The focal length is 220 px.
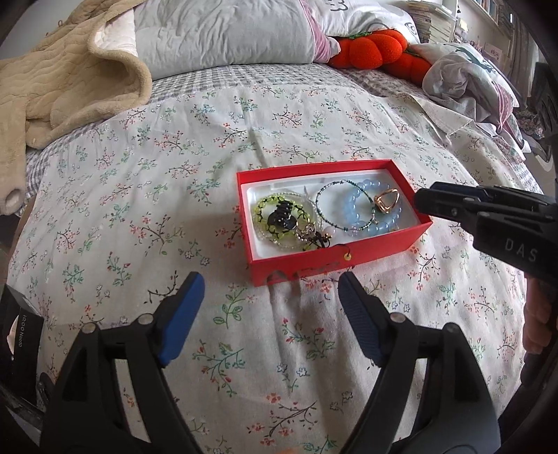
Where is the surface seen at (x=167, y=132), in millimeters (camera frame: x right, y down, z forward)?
(-188, -162, 344)

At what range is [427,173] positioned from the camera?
0.284 metres

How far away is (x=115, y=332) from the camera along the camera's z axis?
0.061 meters

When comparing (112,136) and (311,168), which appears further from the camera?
(112,136)

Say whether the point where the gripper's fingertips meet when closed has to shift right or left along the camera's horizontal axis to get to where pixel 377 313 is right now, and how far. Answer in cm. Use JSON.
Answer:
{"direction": "right", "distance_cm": 4.6}

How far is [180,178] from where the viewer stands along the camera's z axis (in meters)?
0.282

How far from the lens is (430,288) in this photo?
180mm

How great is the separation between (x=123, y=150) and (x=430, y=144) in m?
0.641

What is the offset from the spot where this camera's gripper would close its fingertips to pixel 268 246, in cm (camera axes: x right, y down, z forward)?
(-0.1, -1.3, 4.5)

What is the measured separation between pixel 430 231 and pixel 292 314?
0.672ft

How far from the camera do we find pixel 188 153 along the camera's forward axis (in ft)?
1.082

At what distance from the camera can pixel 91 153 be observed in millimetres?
325

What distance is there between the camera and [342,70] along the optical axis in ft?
2.054

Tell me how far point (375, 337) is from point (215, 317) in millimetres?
145

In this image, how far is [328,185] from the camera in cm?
20.9

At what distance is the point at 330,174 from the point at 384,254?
0.100 m

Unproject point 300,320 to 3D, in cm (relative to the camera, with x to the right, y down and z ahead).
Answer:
(2.8, 9.0, 17.7)

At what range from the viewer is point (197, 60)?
0.486 meters

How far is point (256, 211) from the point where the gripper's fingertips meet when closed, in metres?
0.071

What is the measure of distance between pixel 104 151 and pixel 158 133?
135 mm

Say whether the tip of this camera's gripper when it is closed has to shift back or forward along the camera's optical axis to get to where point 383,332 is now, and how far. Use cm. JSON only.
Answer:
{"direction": "back", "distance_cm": 6.5}

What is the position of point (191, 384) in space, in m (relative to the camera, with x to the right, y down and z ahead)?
(-0.067, 0.141, 0.137)

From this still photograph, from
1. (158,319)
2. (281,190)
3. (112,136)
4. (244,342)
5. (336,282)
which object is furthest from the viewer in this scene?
(112,136)

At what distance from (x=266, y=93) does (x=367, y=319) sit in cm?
41.5

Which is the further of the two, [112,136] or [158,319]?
[112,136]

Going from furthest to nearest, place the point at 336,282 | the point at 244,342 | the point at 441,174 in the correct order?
the point at 441,174 > the point at 336,282 > the point at 244,342
